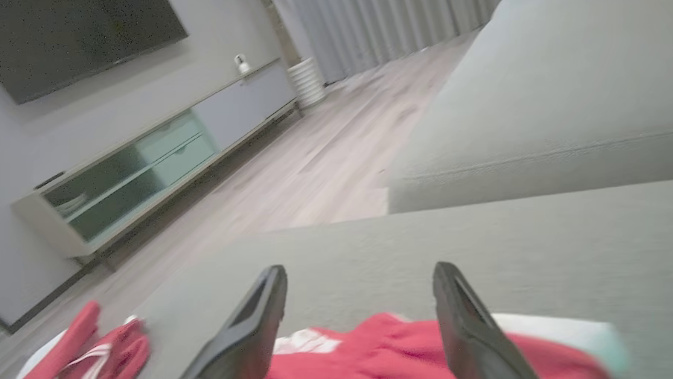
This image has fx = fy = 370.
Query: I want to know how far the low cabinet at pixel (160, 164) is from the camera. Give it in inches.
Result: 88.7 in
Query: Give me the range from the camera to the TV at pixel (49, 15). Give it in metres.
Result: 2.139 m
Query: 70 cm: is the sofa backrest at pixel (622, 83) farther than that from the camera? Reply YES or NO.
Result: NO
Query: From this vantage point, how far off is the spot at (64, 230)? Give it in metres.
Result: 1.852 m
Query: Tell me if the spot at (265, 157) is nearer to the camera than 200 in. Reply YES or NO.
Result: YES
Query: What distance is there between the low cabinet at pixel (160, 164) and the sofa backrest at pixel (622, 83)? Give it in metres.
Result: 2.280 m
